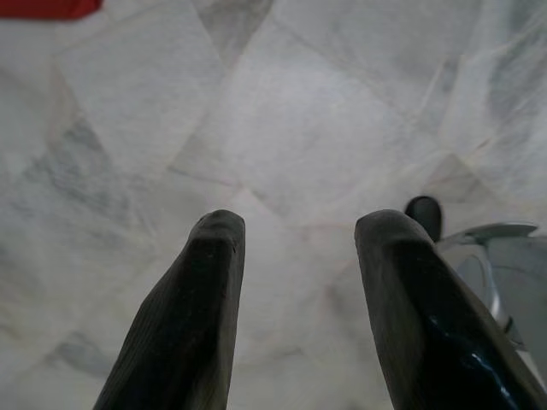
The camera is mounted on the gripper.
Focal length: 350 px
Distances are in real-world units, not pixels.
The direct distance between the point at (x=481, y=159) and the point at (x=144, y=80) works out to 24.9 inches.
From the viewpoint of this photo, the point at (x=235, y=144) is 25.2 inches away.
The point at (x=144, y=80) has a depth from the camera of 25.7 inches.
The point at (x=368, y=59) appears at a camera distance of 23.9 inches.
Measured point to point, the point at (x=368, y=59) and the point at (x=235, y=144) are 11.1 inches apart.
